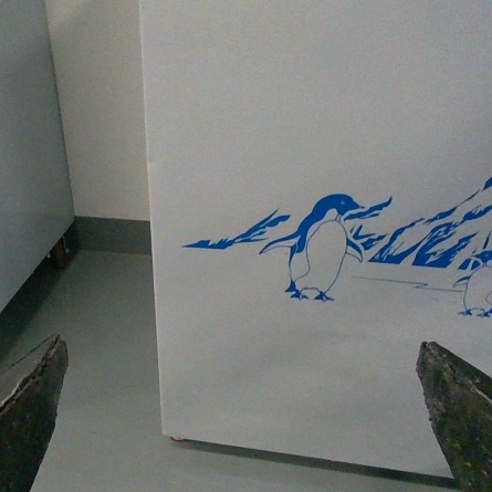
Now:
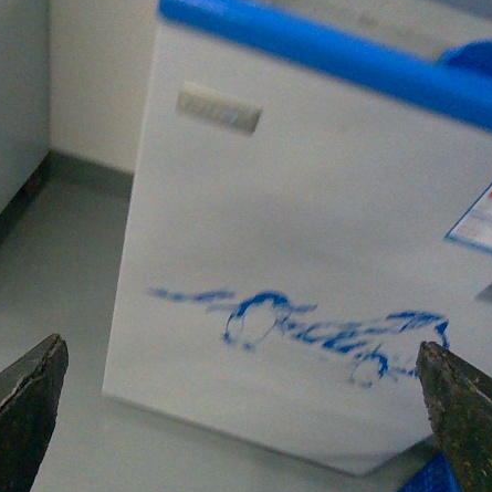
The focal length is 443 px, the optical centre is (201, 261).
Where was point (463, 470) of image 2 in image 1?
on the gripper
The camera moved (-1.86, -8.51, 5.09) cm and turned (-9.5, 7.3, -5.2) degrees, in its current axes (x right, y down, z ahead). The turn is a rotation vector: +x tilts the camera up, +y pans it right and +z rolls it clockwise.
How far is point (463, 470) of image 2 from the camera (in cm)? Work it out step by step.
Same point in image 1: it moves with the camera, so can't triangulate
Estimated depth: about 8.5 cm
